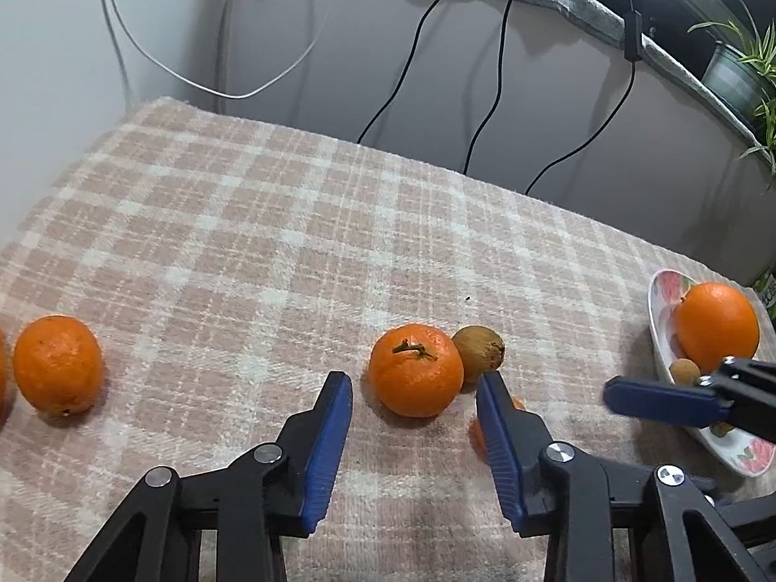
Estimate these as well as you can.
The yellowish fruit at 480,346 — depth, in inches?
6.2
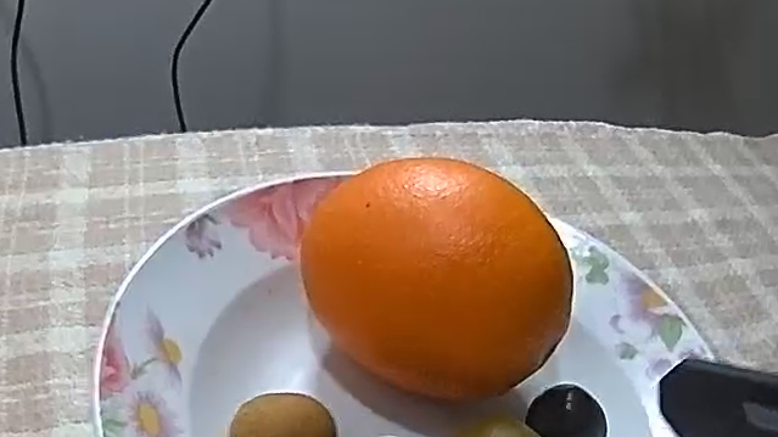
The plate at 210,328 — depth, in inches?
8.1
